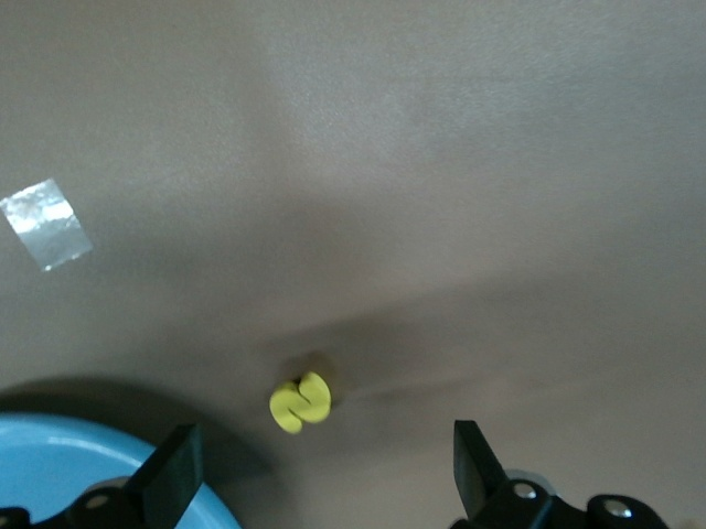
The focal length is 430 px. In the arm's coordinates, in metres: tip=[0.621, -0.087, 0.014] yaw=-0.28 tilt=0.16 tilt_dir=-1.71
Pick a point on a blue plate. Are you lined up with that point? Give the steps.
Blue plate: pixel (55, 456)
Where the gripper would land: (331, 407)
Gap right in the picture ≈ -0.118 m
Gap up in the picture ≈ -0.018 m
Picture right, in the arm's axes = (cos(yaw), sin(yaw)) = (cos(-0.28), sin(-0.28)) = (0.961, -0.276)
Picture up, in the arm's axes = (-sin(yaw), cos(yaw)) = (0.276, 0.961)
Move = gap right × picture right + gap up × picture up = -0.118 × (0.961, -0.276) + (-0.018) × (0.276, 0.961) = (-0.118, 0.015) m
Target = tip + move = (0.621, -0.087) + (-0.118, 0.015) = (0.503, -0.072) m
Length of the move = √((-0.118)² + 0.015²) = 0.119 m
Lined up (within 0.02 m)? 0.119 ≥ 0.02, so no
